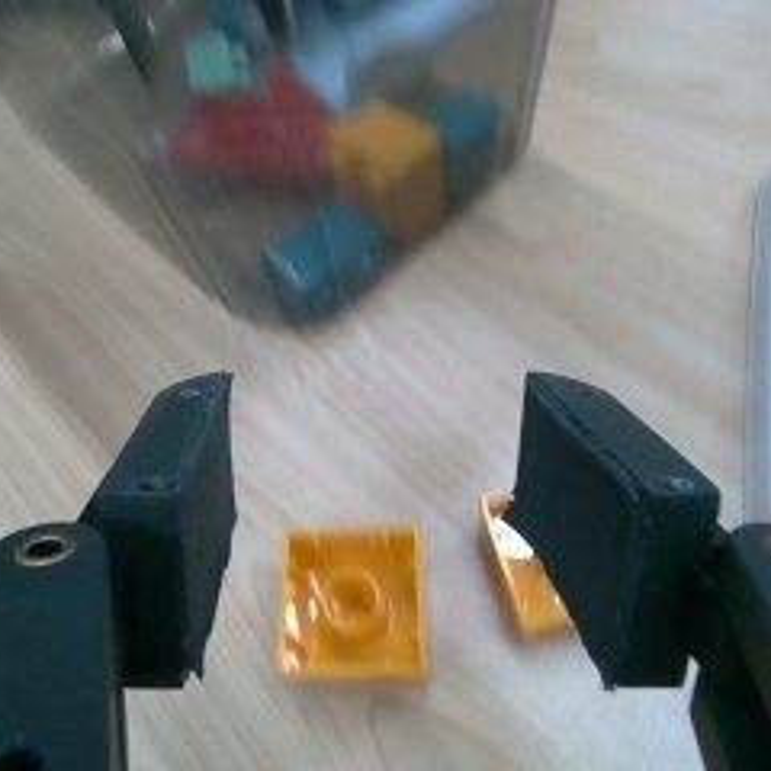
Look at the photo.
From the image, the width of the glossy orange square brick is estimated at 1.3 in.
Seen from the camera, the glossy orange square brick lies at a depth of 6.4 in.
